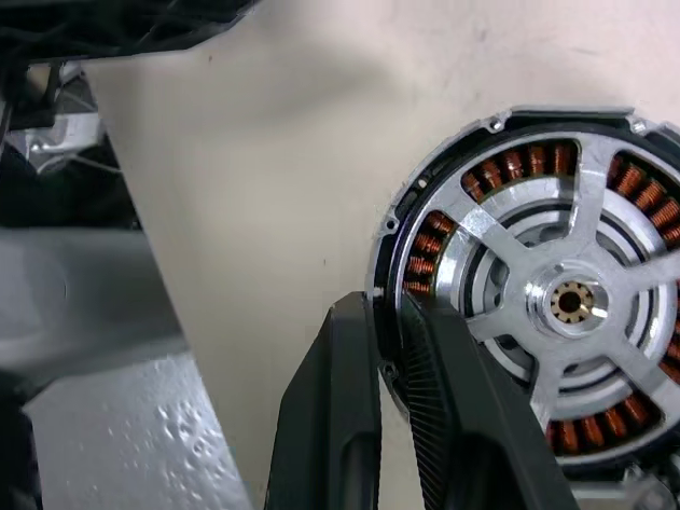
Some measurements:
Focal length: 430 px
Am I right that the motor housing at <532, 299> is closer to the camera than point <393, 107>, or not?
Yes

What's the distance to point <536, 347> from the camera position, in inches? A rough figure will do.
About 3 in

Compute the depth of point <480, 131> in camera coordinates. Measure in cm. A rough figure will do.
About 10 cm

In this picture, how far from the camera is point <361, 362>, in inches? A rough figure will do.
About 3 in

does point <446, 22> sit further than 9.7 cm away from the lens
Yes

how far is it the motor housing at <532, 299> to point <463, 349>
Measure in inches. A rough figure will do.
About 1 in

